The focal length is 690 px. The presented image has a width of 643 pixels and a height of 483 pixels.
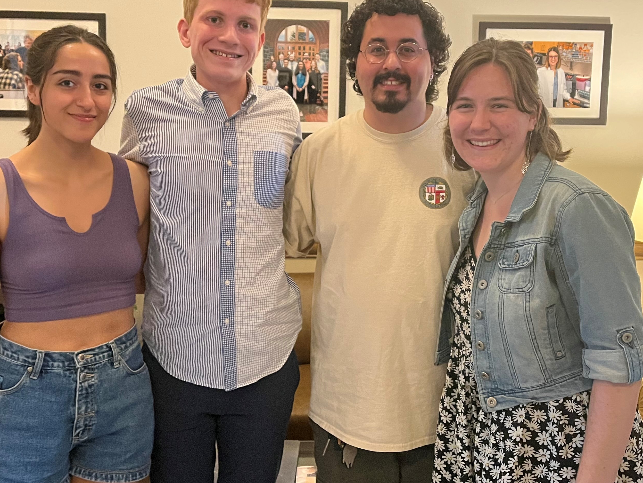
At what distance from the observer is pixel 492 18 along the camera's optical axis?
336 centimetres

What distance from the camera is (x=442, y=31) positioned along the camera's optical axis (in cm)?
162

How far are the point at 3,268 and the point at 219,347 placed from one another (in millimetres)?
482

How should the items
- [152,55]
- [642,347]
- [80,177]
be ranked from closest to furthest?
[642,347] < [80,177] < [152,55]

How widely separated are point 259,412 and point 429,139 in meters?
0.75

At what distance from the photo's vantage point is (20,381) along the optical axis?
1.39 m

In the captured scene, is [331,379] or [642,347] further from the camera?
[331,379]

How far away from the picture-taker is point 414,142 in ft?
5.29

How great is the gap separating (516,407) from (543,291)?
23cm

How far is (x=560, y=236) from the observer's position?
50.1 inches

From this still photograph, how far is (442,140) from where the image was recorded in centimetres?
162

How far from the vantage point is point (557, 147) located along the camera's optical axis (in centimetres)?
139

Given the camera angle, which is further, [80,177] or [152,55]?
[152,55]

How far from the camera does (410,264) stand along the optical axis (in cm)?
156

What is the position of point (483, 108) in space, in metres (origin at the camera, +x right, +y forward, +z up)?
(0.32, 1.36, 0.27)

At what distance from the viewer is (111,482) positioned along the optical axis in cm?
150

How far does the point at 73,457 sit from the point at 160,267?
1.47 feet

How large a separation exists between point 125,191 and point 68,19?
81.0 inches

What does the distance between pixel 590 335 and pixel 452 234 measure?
43 cm

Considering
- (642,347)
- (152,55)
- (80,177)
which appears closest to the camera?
(642,347)

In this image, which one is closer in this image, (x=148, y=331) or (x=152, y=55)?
(x=148, y=331)

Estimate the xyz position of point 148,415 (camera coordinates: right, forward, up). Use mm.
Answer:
(-380, 1518, -382)

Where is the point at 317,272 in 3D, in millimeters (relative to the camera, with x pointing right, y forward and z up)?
(-10, 1757, -78)
